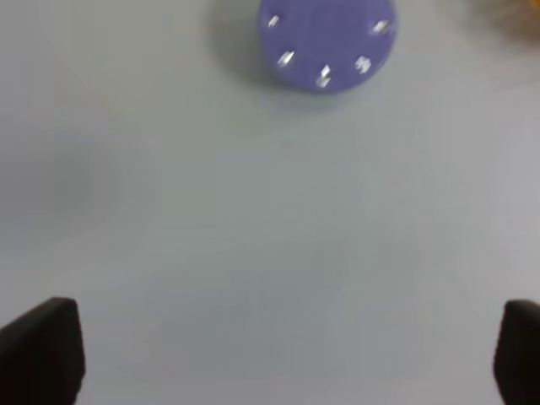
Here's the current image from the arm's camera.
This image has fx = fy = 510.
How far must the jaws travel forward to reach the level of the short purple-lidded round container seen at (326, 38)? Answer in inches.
8 in.
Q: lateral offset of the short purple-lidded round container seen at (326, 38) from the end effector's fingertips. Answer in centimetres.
3 cm to the right.
